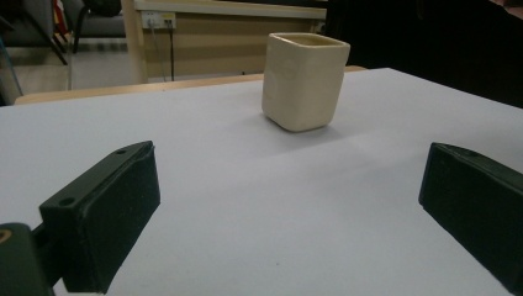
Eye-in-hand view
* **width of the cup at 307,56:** 9.7 cm.
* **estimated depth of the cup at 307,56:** 28.5 cm.
